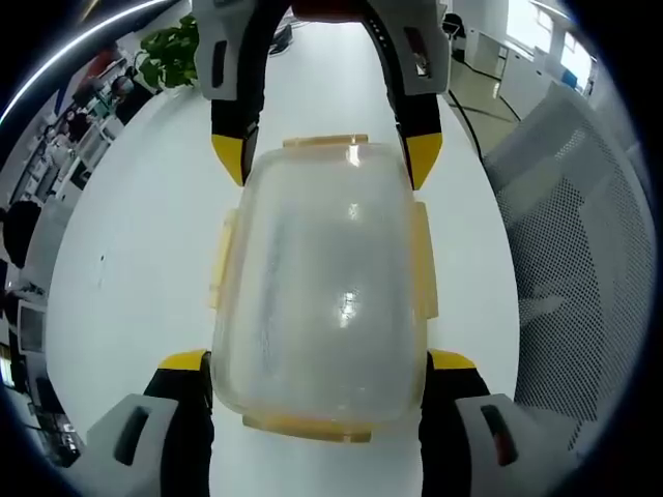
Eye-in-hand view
quick check: point (282, 101) or point (235, 204) closer to cam? point (235, 204)
Please report the distance between the lens and point (186, 150). Give it in m. Just the number. 0.302
Let me know the depth of point (247, 127). Give it in m. Just the number. 0.106
Which has the larger distance to the camera, point (308, 154) or point (418, 163)? point (308, 154)
How much distance separates the camera from point (496, 171)? Give it in m. Just the number. 0.193
